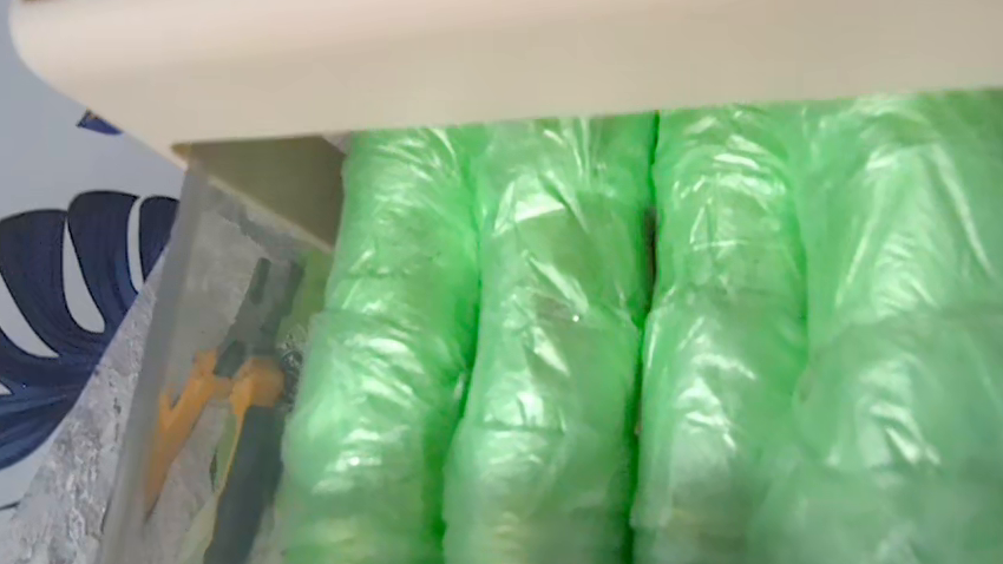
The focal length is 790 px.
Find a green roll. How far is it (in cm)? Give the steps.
Location: (562, 183)
Edges: (477, 350), (637, 363)
Size in pixels = sqrt((637 - 477)**2 + (363 - 350)**2) = 161 px
True size ~ 2.5 cm
Depth = focal length * true size / size in pixels = 790 * 2.5 / 161 = 12.3 cm
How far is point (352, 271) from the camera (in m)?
0.132
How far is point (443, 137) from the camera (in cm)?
13.3
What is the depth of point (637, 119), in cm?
12.9
